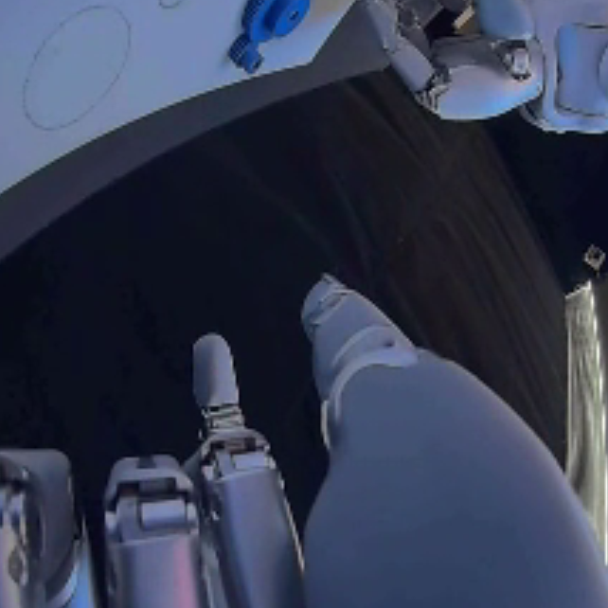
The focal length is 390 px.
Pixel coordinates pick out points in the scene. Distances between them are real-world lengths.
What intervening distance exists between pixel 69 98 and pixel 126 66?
3.7 cm

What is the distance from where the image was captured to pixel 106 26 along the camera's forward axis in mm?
166

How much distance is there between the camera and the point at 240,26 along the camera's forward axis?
0.260 metres

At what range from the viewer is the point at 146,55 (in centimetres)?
20.8

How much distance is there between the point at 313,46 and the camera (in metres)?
0.400

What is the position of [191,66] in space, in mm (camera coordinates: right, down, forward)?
(-79, -138, 256)

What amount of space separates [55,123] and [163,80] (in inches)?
3.17

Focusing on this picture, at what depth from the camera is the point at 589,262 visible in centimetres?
260.7

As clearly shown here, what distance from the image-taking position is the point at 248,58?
278mm

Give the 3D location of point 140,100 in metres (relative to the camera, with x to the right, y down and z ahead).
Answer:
(-0.108, -0.113, 0.239)

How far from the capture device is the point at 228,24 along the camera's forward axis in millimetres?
247

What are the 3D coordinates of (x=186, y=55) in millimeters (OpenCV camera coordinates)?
(-78, -137, 240)

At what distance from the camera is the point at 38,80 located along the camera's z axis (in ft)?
0.503

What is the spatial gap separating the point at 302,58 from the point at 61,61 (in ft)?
0.970

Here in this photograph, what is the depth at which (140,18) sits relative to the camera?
0.181m

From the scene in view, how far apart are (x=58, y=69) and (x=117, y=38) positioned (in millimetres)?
34
